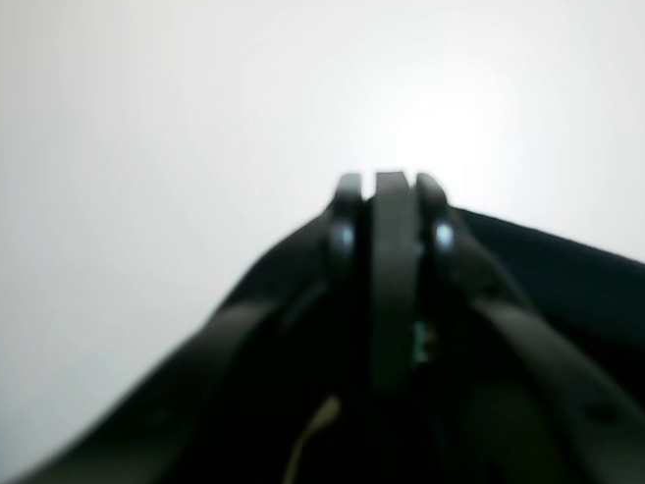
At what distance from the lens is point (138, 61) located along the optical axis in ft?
0.707

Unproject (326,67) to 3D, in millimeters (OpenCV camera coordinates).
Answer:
(2, -67, 206)

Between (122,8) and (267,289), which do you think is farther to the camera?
(122,8)

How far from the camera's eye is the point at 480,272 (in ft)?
0.308

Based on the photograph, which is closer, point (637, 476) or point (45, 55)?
point (637, 476)

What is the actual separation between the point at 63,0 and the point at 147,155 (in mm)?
81

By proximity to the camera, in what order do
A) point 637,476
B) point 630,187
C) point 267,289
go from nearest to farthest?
1. point 637,476
2. point 267,289
3. point 630,187

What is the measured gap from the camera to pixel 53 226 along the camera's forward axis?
0.200m

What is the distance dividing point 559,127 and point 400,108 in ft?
0.195

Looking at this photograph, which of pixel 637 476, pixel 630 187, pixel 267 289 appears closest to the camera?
pixel 637 476

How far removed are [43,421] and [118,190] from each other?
0.081m

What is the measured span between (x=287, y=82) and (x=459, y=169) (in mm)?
74

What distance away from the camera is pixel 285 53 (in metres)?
0.210

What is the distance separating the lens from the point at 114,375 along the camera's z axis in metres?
0.183

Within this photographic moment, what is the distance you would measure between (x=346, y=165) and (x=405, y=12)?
69 millimetres

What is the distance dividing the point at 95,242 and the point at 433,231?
0.137 meters

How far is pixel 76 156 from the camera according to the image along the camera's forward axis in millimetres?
207

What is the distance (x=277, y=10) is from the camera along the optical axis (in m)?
0.215

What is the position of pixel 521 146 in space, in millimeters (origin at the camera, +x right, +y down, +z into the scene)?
(73, -35, 190)

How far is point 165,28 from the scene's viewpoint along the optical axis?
0.218 m

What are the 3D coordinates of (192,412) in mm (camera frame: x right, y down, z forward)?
(-15, 20, 64)

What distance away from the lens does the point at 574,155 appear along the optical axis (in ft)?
0.612

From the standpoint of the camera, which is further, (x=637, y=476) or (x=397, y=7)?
(x=397, y=7)
